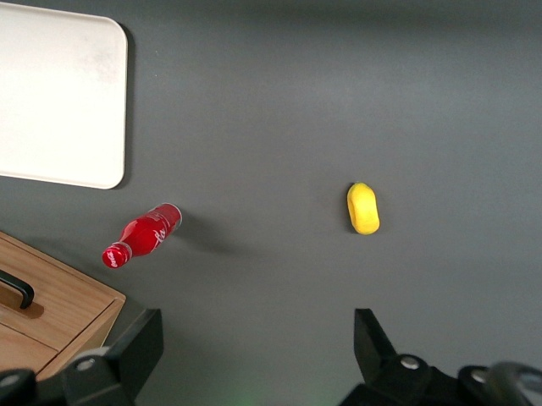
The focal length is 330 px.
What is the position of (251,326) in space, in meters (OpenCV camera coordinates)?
(-0.043, 0.231, 0.608)

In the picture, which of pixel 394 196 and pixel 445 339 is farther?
pixel 445 339

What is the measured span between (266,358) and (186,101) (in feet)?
1.602

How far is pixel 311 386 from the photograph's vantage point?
2.087 ft

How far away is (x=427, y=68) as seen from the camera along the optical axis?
0.503 m

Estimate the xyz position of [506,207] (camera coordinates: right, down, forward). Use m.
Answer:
(0.395, 0.007, 0.551)

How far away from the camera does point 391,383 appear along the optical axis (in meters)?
0.085

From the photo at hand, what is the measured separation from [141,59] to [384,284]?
21.86 inches

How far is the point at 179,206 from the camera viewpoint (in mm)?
558

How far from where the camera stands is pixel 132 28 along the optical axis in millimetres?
496

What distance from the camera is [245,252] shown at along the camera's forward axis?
0.575 metres

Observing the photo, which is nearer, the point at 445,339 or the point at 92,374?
the point at 92,374

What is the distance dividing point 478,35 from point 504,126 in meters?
0.147

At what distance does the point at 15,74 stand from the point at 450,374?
0.931 meters

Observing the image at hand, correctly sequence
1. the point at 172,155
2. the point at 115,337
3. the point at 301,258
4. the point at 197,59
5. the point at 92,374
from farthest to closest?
the point at 115,337 → the point at 301,258 → the point at 172,155 → the point at 197,59 → the point at 92,374

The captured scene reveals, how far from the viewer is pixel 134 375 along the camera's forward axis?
0.373ft

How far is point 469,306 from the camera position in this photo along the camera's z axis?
59.3cm
